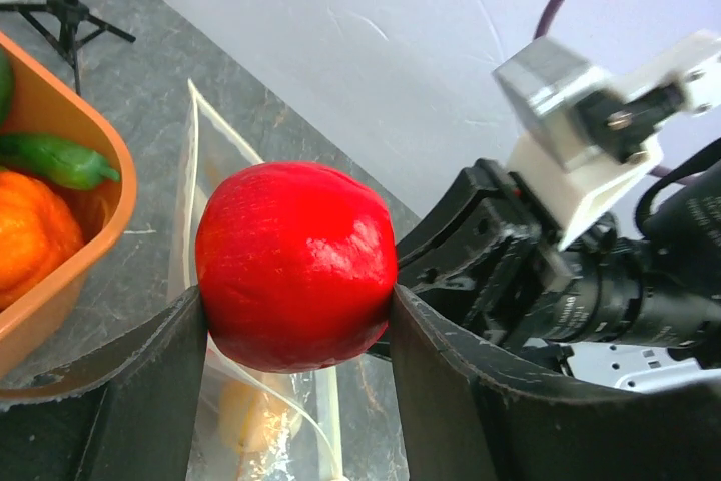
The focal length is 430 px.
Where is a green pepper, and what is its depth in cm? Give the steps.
Pixel: (38, 154)
Opposite edges: (51, 182), (66, 139)
Apparent size = √((66 − 51)² + (182 − 139)²) = 46 px
Physical size ≈ 3.0 cm
Depth = focal length × physical size ÷ apparent size = 430 × 3.0 ÷ 46 = 28.0 cm
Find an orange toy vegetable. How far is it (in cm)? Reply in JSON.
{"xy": [8, 230], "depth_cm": 23.3}
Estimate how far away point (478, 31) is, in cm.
56.1
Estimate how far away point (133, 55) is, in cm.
57.7
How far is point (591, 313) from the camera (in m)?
0.202
